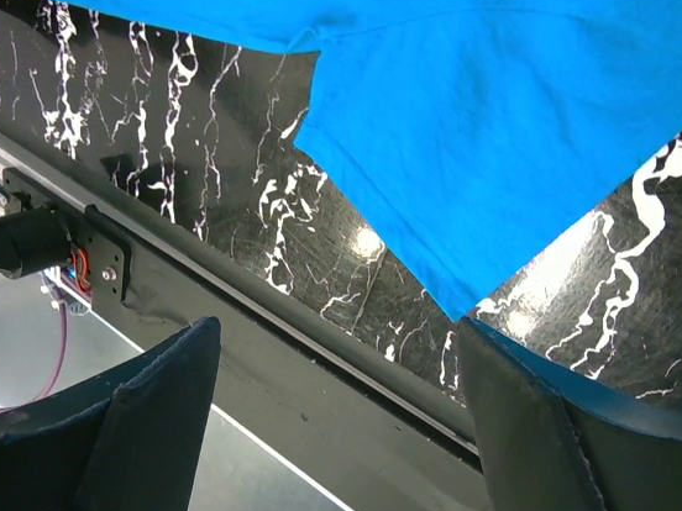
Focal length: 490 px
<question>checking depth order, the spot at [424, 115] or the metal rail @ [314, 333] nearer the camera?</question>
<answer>That's the spot at [424, 115].</answer>
